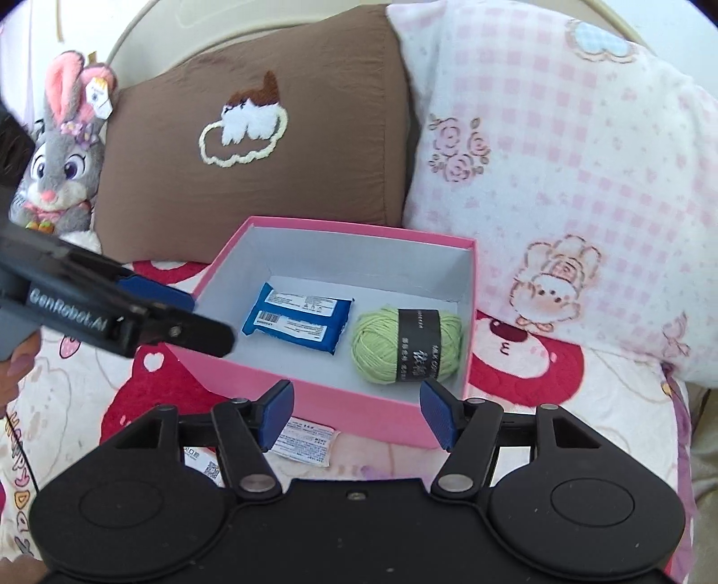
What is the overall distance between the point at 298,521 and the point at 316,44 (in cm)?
43.4

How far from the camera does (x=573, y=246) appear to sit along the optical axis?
0.312 metres

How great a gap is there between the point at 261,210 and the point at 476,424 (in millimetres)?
398

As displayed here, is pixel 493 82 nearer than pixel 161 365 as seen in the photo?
Yes

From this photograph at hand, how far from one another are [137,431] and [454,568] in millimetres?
78

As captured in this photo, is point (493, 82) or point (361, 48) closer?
point (493, 82)

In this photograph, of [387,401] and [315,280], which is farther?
[315,280]

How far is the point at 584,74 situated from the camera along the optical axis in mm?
202

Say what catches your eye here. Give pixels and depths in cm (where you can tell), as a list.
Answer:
- white labelled packet (305, 440): 31.6 cm
- black label (406, 344): 32.0 cm
- pink box (359, 402): 25.5 cm
- brown cushion (251, 148): 37.0 cm
- pink checked pillow (561, 135): 25.2 cm
- grey plush rabbit (59, 166)

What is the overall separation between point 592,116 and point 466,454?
0.345 meters

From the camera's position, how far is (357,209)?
1.274 feet

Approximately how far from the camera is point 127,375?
0.390 m

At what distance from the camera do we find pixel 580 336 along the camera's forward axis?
1.208 feet

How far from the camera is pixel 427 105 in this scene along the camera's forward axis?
1.068ft

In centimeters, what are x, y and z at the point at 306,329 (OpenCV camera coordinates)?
(-5.9, 2.1, 40.4)

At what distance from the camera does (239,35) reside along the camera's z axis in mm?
378

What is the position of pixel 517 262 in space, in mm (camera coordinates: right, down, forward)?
(186, -56, 348)

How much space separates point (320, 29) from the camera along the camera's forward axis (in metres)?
0.297
